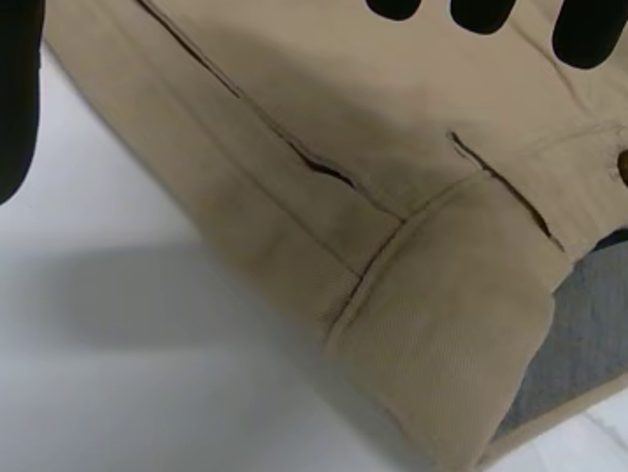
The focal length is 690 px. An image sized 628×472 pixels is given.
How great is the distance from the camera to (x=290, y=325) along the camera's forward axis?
7.16 inches

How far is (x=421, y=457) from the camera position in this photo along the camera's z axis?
0.177 meters

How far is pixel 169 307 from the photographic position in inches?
6.71

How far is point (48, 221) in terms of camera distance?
0.553ft

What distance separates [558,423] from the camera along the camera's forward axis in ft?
0.658

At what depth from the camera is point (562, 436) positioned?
7.87 inches

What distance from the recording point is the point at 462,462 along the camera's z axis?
173 mm

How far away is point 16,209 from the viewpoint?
167mm

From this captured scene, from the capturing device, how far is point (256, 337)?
176 mm

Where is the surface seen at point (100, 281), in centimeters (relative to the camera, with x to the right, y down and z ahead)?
(-5.1, 1.1, 16.7)
